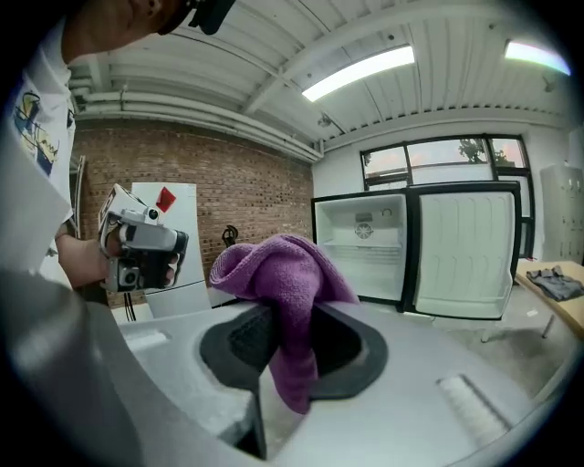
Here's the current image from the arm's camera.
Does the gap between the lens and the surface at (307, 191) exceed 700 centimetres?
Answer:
nope
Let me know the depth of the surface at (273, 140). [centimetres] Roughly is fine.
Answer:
~192 centimetres
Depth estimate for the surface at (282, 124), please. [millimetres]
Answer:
~2036 millimetres
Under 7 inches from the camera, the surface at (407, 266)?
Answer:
nope
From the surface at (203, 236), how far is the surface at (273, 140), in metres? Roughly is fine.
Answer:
~1.74 metres
